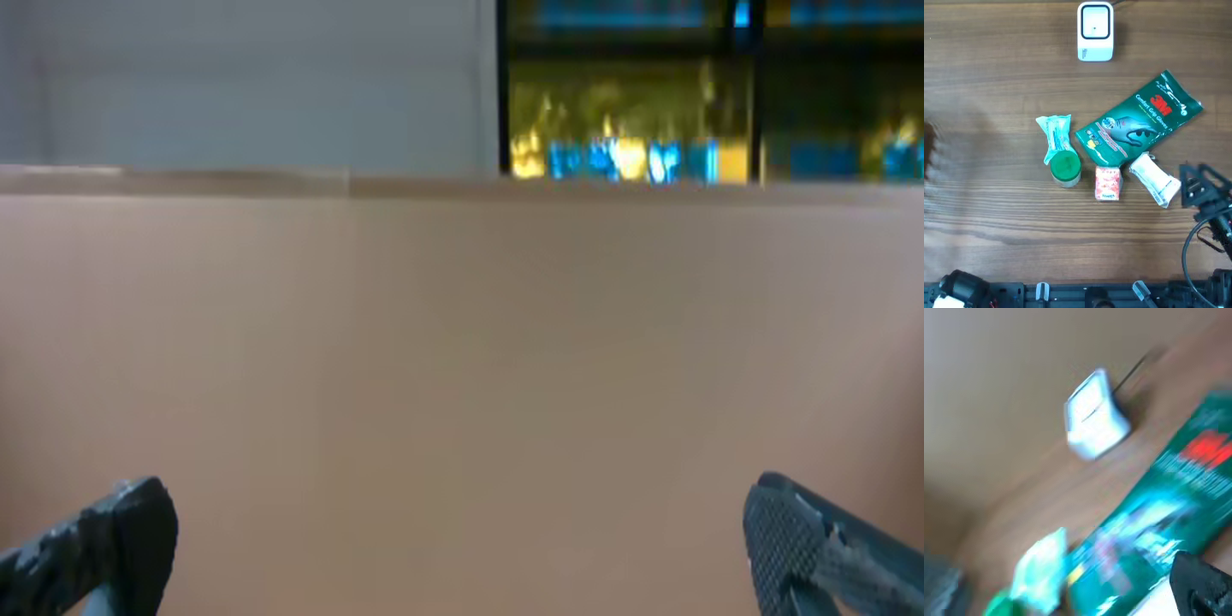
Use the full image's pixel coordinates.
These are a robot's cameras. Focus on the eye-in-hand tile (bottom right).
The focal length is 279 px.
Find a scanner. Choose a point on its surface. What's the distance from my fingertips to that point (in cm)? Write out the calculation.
Where the fingertips would meet: at (1037, 562), depth ≈ 9.5 cm
Scanner: at (1096, 416), depth ≈ 46.5 cm
Ahead = object depth - fingertip depth = 46.5 - 9.5 = 37.0 cm
Right of the fingertips ≈ 9.8 cm
Down from the fingertips ≈ -11.0 cm
Total distance = √(ahead² + right² + down²) = √(37.0² + 9.8² + (-11.0)²) = 39.8 cm
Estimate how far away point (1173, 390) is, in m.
0.429
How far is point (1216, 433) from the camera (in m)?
0.284
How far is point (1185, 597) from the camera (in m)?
0.086
